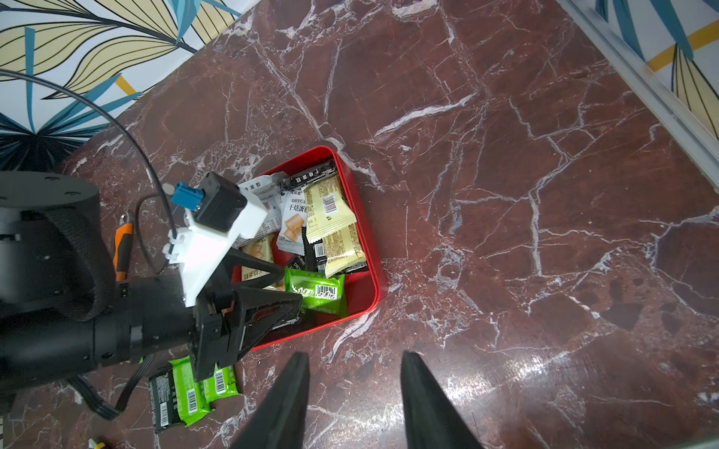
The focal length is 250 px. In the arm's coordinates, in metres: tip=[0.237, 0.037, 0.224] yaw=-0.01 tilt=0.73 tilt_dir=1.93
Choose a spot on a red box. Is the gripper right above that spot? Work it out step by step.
Red box: pixel (365, 286)
Going straight down, the gripper lands at: (410, 307)
Offset right in the picture ~ -0.053 m
Offset up in the picture ~ 0.022 m
Picture right, in the arm's axes = (cos(yaw), sin(yaw)) = (cos(-0.01), sin(-0.01)) = (1.000, -0.010)
Picture up, in the arm's axes = (-sin(yaw), cos(yaw)) = (0.010, 1.000)
Move = offset right * picture right + offset up * picture up = -0.053 * (1.000, -0.010) + 0.022 * (0.010, 1.000) = (-0.053, 0.023) m
New position = tip + move = (0.237, 0.037) + (-0.053, 0.023) = (0.184, 0.060) m
Length of the move = sqrt((-0.053)**2 + 0.023**2) = 0.058 m
Lined up (within 0.02 m)? 0.058 >= 0.02, so no
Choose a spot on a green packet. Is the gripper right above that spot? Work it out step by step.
Green packet: pixel (323, 292)
Going straight down, the gripper lands at: (410, 307)
Offset right in the picture ~ -0.095 m
Offset up in the picture ~ 0.015 m
Picture right, in the arm's axes = (cos(yaw), sin(yaw)) = (cos(-0.01), sin(-0.01)) = (1.000, -0.010)
Picture up, in the arm's axes = (-sin(yaw), cos(yaw)) = (0.010, 1.000)
Move = offset right * picture right + offset up * picture up = -0.095 * (1.000, -0.010) + 0.015 * (0.010, 1.000) = (-0.095, 0.016) m
New position = tip + move = (0.237, 0.037) + (-0.095, 0.016) = (0.142, 0.053) m
Length of the move = sqrt((-0.095)**2 + 0.016**2) = 0.096 m
Lined up (within 0.02 m)? 0.096 >= 0.02, so no
